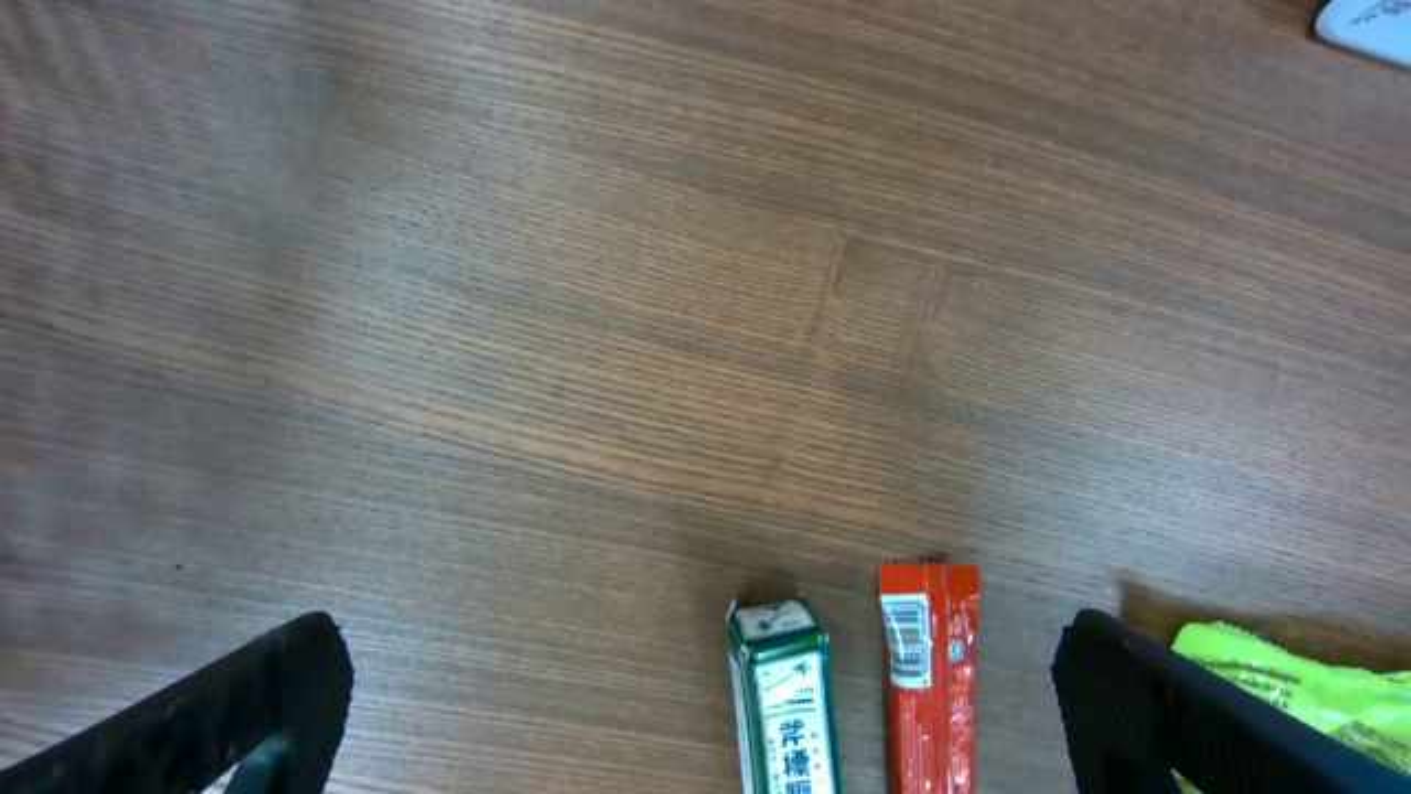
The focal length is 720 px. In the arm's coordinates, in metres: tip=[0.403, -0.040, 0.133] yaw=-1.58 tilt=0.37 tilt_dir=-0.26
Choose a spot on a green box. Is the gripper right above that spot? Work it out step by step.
Green box: pixel (781, 662)
Going straight down, the gripper lands at: (661, 458)
Gap right in the image ≈ 0.037 m
Gap up in the image ≈ -0.060 m
Image right, in the arm's axes = (cos(yaw), sin(yaw)) = (cos(-1.58), sin(-1.58)) = (-0.009, -1.000)
Image up, in the arm's axes = (-sin(yaw), cos(yaw)) = (1.000, -0.009)
Move = gap right × image right + gap up × image up = 0.037 × (-0.009, -1.000) + (-0.060) × (1.000, -0.009) = (-0.060, -0.036) m
Goal = tip + move = (0.403, -0.040) + (-0.060, -0.036) = (0.343, -0.076) m
Length of the move = √((-0.060)² + (-0.036)²) = 0.070 m
Lined up (within 0.02 m)? 0.070 ≥ 0.02, so no
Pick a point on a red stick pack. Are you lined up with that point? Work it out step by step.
Red stick pack: pixel (929, 592)
Going straight down, the gripper lands at: (661, 458)
Gap right in the image ≈ 0.093 m
Gap up in the image ≈ -0.046 m
Image right, in the arm's axes = (cos(yaw), sin(yaw)) = (cos(-1.58), sin(-1.58)) = (-0.009, -1.000)
Image up, in the arm's axes = (-sin(yaw), cos(yaw)) = (1.000, -0.009)
Move = gap right × image right + gap up × image up = 0.093 × (-0.009, -1.000) + (-0.046) × (1.000, -0.009) = (-0.047, -0.093) m
Goal = tip + move = (0.403, -0.040) + (-0.047, -0.093) = (0.356, -0.133) m
Length of the move = √((-0.047)² + (-0.093)²) = 0.104 m
Lined up (within 0.02 m)? 0.104 ≥ 0.02, so no
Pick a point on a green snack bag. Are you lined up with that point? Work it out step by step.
Green snack bag: pixel (1350, 702)
Going straight down, the gripper lands at: (661, 458)
Gap right in the image ≈ 0.255 m
Gap up in the image ≈ -0.091 m
Image right, in the arm's axes = (cos(yaw), sin(yaw)) = (cos(-1.58), sin(-1.58)) = (-0.009, -1.000)
Image up, in the arm's axes = (-sin(yaw), cos(yaw)) = (1.000, -0.009)
Move = gap right × image right + gap up × image up = 0.255 × (-0.009, -1.000) + (-0.091) × (1.000, -0.009) = (-0.093, -0.254) m
Goal = tip + move = (0.403, -0.040) + (-0.093, -0.254) = (0.310, -0.294) m
Length of the move = √((-0.093)² + (-0.254)²) = 0.270 m
Lined up (within 0.02 m)? 0.270 ≥ 0.02, so no
